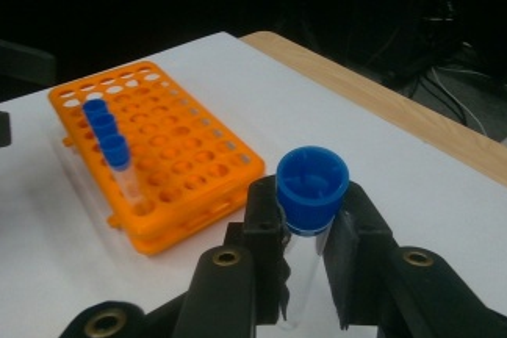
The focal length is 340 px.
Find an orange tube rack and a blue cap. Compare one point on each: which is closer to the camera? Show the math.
Orange tube rack: pixel (196, 157), depth: about 30.2 cm
Blue cap: pixel (312, 188), depth: about 8.8 cm
Depths: 8.8 < 30.2
Answer: blue cap
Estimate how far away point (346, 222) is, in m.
0.08
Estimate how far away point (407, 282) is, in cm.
6.2
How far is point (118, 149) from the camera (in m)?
0.20
